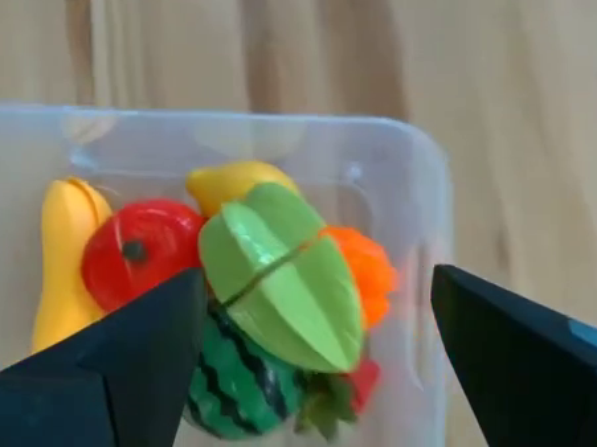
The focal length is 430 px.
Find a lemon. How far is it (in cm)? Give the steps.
Location: (237, 180)
Edges: (191, 196), (281, 172)
Span in pixels = √((281 − 191)² + (196 − 172)²) = 93 px
Physical span ≈ 4.2 cm
Distance = focal length × physical span ÷ span in pixels = 430 × 4.2 ÷ 93 = 19.4 cm
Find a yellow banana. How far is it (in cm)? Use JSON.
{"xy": [65, 269], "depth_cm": 19.6}
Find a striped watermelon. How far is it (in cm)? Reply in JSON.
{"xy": [233, 388], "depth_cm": 17.3}
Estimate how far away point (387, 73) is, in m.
0.238
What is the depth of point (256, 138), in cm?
23.7
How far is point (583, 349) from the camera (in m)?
0.064
